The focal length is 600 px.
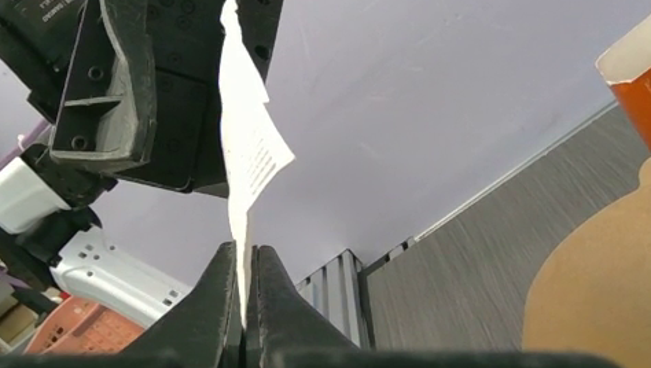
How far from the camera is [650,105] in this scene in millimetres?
464

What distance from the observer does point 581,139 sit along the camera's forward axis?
68.4 cm

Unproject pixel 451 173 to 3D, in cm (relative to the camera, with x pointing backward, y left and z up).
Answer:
(-82.1, -16.5, 1.4)

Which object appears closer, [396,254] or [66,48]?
[66,48]

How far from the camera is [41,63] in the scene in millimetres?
313

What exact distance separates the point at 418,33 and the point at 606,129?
236 millimetres

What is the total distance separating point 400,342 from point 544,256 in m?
0.167

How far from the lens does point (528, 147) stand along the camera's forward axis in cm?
80.9

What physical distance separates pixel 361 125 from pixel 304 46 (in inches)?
5.08

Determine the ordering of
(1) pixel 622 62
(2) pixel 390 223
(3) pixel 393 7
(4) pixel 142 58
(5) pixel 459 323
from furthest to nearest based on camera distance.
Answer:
(2) pixel 390 223
(3) pixel 393 7
(5) pixel 459 323
(1) pixel 622 62
(4) pixel 142 58

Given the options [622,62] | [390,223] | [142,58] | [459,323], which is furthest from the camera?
[390,223]

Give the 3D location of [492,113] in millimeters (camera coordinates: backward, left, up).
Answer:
(-788, -210, 91)

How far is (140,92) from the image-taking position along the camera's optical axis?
190 millimetres

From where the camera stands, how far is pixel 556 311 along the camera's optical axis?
226 millimetres

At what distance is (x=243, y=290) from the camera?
0.354 feet

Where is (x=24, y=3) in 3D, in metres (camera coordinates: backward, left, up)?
(-0.299, 0.161, 0.097)

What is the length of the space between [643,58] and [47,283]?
1.875 feet

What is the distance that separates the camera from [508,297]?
1.875ft

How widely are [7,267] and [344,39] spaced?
468mm

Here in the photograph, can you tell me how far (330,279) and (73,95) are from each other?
0.632 m

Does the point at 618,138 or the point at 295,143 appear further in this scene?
the point at 295,143

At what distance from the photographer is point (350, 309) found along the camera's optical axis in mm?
733

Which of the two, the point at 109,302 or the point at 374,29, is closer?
the point at 109,302
